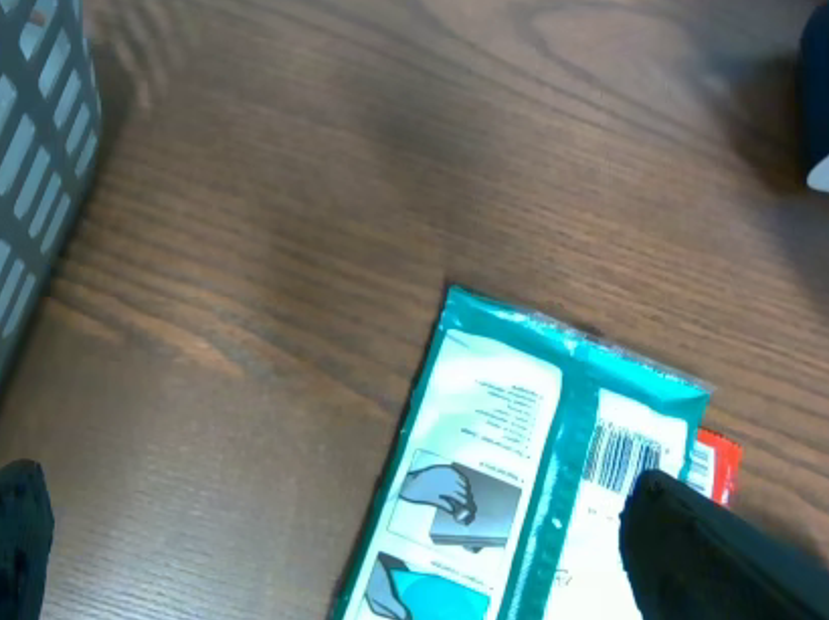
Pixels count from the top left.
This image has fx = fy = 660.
Question: Identify the direction, left or right, in which the barcode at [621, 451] must move to be horizontally centred in the picture. Return JSON.
Answer: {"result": "left"}

Question: What displacement of the packet at [546, 415], in camera-frame left/right, up/down and forward/back, would make it coincide with the barcode at [621, 451]? (Unit: inches) Positive means right and down and forward. Return JSON.
Answer: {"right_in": 1.4, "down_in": 0.7, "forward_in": 0.0}

